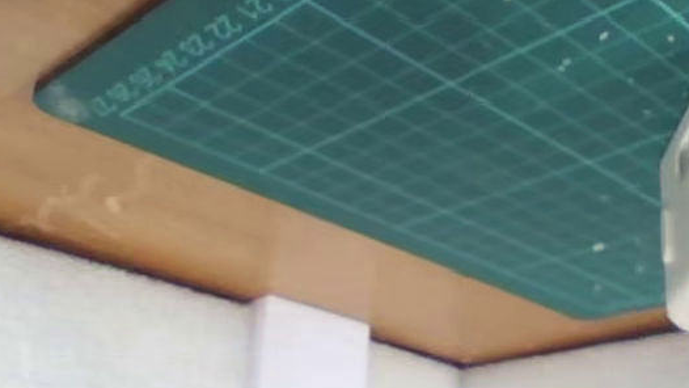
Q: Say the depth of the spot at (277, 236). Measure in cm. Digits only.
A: 42.3
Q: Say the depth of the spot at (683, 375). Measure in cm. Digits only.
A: 48.4
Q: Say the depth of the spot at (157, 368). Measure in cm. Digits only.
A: 46.2
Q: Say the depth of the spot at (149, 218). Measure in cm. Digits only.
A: 41.8
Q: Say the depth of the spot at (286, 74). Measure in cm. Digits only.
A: 29.8
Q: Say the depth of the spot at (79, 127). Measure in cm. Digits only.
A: 34.7
